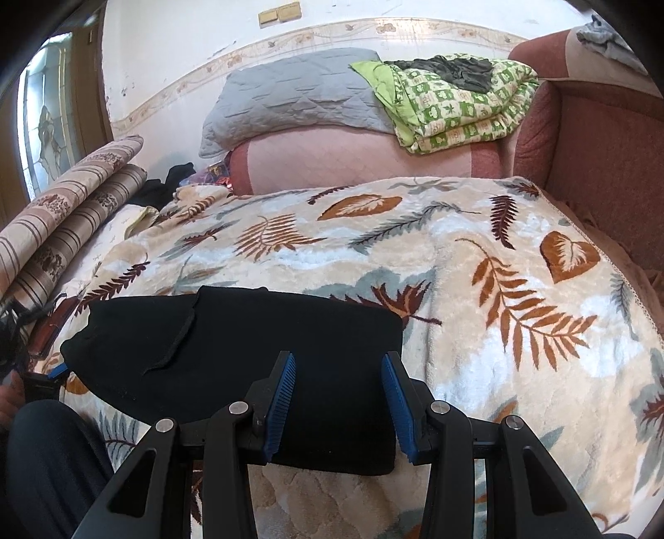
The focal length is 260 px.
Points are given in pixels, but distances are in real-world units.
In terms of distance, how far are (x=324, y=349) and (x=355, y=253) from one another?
162 millimetres

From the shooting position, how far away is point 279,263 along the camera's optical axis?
0.320 m

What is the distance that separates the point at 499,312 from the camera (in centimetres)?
19.1

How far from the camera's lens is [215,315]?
0.197 metres

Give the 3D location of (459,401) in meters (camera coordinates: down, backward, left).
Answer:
(0.070, -0.142, -0.081)

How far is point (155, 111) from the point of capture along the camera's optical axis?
0.782m

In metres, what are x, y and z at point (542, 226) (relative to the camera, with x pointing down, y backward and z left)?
(-0.115, -0.318, -0.354)

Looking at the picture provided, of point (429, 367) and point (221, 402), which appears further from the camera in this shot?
point (429, 367)

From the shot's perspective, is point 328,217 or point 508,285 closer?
point 508,285

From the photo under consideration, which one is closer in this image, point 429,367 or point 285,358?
point 285,358

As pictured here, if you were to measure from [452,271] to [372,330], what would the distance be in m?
0.104

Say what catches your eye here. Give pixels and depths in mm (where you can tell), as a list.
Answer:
- leaf-patterned blanket (477, 299): 194 mm
- grey pillow (291, 104): 542 mm
- pink bolster (353, 162): 603 mm
- green checked quilt (457, 100): 406 mm
- black pants (233, 353): 172 mm
- dark-trousered leg (46, 469)

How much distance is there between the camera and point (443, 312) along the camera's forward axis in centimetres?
19.6

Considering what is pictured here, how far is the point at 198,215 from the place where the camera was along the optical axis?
59.6 cm

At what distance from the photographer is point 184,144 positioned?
0.894 meters

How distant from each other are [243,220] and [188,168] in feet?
2.340

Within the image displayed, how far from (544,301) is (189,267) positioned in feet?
1.480

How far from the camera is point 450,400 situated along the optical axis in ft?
0.475
